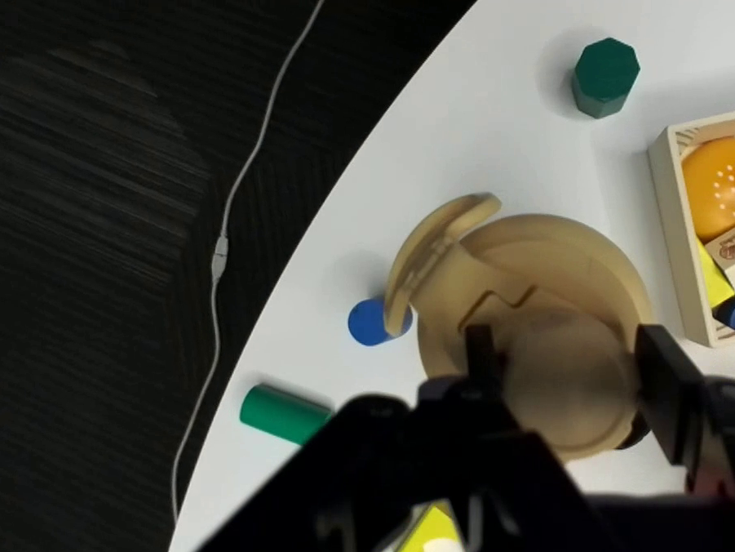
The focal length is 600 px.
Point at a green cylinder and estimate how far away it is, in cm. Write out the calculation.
Position in the image: (276, 411)
Edges: (276, 435), (292, 395)
Size in pixels = sqrt((292 - 276)^2 + (435 - 395)^2) = 43 px
Actual size ≈ 3.0 cm
Depth = focal length * actual size / size in pixels = 600 * 3.0 / 43 = 41.9 cm
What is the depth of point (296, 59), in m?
1.254
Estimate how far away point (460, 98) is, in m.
0.423
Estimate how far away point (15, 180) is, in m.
1.354
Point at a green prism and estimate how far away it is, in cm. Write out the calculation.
Position in the image: (606, 72)
Edges: (577, 65), (630, 90)
Size in pixels = sqrt((630 - 577)^2 + (90 - 65)^2) = 59 px
Actual size ≈ 3.6 cm
Depth = focal length * actual size / size in pixels = 600 * 3.6 / 59 = 36.6 cm
